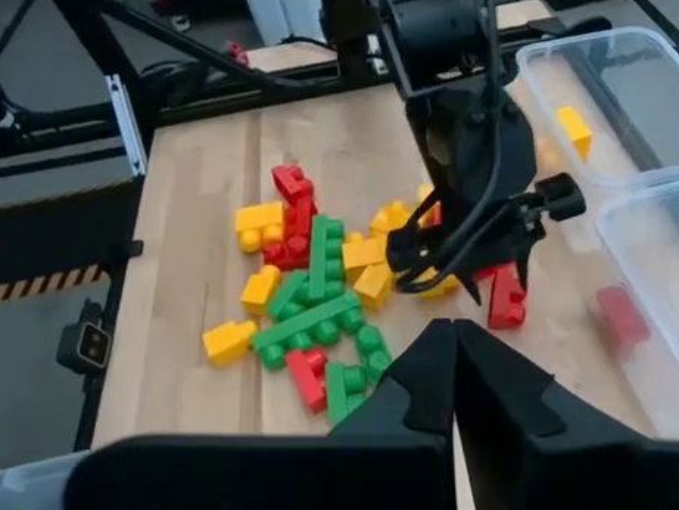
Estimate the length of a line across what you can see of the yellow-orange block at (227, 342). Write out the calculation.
Real size ≈ 6.0 cm
Edge pixels: (206, 353), (256, 328)
Size in pixels = √((256 − 206)² + (353 − 328)²) = 56 px
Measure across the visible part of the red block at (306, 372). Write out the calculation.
Real size ≈ 5.4 cm
Edge pixels: (306, 353), (306, 404)
Size in pixels = 404 − 353 = 51 px
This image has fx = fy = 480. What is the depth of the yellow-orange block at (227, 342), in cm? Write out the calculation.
Distance = focal length × real size / size in pixels = 480 × 6.0 / 56 = 51.4 cm
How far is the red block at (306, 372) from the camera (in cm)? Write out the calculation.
Distance = focal length × real size / size in pixels = 480 × 5.4 / 51 = 50.8 cm
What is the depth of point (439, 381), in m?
0.07
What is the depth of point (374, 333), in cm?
52.1
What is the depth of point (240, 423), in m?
0.50
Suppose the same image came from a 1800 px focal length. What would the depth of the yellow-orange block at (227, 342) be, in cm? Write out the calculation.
Distance = focal length × real size / size in pixels = 1800 × 6.0 / 56 = 192.9 cm
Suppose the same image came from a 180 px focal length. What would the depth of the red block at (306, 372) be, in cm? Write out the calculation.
Distance = focal length × real size / size in pixels = 180 × 5.4 / 51 = 19.1 cm
